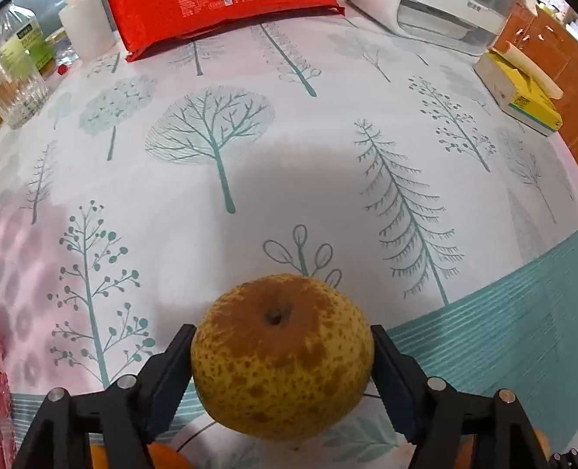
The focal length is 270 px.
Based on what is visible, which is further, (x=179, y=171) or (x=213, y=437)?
(x=179, y=171)

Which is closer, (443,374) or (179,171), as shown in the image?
(443,374)

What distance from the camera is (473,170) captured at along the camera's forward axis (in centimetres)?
18.8

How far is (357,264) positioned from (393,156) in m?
0.09

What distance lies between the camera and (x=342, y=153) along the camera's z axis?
17.8 centimetres

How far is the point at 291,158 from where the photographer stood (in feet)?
0.57

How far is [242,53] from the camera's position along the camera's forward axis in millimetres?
227

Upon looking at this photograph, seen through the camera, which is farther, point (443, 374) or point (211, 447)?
point (443, 374)

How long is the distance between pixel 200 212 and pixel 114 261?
62 mm

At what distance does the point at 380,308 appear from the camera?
138 millimetres

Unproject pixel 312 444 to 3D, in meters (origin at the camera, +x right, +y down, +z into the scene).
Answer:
(0.013, 0.107, 0.107)

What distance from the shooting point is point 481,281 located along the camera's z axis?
14.9 cm

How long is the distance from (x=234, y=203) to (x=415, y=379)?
0.13 meters

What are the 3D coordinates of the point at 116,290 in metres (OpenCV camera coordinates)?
(-0.101, 0.030, 0.130)

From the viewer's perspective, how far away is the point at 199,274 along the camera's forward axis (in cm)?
13.9

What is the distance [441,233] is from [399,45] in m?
0.28

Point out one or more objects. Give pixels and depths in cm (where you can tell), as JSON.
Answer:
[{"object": "white appliance", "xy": [446, 4]}, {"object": "yellow tissue box", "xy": [519, 95]}, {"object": "yellow-brown speckled pear", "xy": [280, 356], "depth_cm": 7.2}, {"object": "tree-print tablecloth", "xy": [323, 161], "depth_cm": 17.4}, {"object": "red packet", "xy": [219, 4]}, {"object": "glass jar", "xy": [15, 92]}]

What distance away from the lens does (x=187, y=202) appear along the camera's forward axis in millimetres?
155
